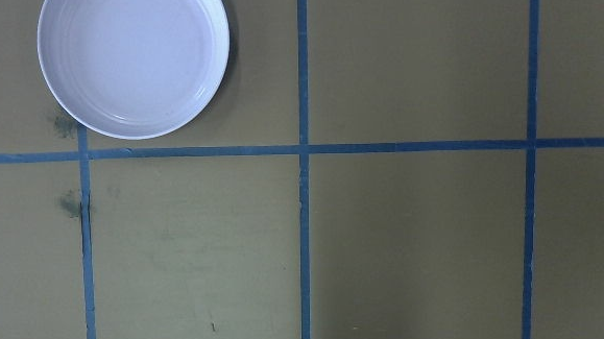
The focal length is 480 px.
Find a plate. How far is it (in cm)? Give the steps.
Pixel: (135, 41)
Opposite edges: (39, 55), (227, 55)
Apparent size = 227 - 39 = 188 px
Actual size: about 19.4 cm
Distance = focal length * actual size / apparent size = 480 * 19.4 / 188 = 49.5 cm
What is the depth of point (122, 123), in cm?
51.2
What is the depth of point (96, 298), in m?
0.536
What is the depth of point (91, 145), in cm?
52.4
